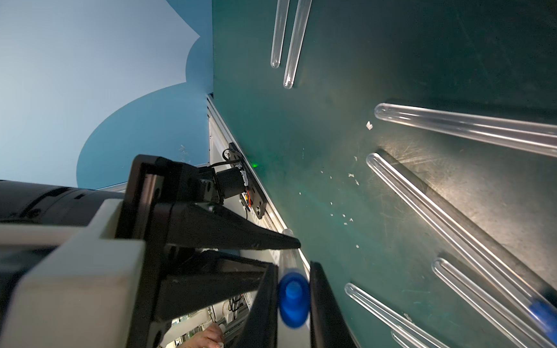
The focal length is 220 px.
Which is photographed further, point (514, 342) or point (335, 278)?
point (335, 278)

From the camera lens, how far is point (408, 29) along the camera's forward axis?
15.6 centimetres

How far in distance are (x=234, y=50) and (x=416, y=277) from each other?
46.4cm

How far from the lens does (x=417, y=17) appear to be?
149 mm

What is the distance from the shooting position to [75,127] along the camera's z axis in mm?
589

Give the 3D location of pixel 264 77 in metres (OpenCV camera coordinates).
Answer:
(-0.023, -0.154, 0.361)

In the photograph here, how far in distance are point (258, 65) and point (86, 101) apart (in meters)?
0.48

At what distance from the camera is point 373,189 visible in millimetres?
224

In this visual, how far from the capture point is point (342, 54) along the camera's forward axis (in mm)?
214

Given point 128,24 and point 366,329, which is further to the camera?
point 128,24

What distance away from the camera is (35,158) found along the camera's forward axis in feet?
1.98

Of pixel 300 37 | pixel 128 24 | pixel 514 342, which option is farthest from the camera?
pixel 128 24

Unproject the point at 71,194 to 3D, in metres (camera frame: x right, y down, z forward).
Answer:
(-0.121, 0.011, 0.135)

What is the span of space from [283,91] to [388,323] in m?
0.31

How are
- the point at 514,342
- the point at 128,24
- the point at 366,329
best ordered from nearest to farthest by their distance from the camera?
the point at 514,342 < the point at 366,329 < the point at 128,24

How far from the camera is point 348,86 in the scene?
0.22 m

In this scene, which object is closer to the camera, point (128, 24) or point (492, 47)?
point (492, 47)

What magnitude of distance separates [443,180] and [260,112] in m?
0.31

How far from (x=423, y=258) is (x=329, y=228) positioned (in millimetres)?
125

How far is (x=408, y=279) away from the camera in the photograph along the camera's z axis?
217 mm

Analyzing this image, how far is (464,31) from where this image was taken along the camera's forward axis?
12.9 centimetres

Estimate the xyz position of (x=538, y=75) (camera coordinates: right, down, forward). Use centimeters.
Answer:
(14.5, -5.0, 10.8)

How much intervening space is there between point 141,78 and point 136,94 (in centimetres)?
4.6
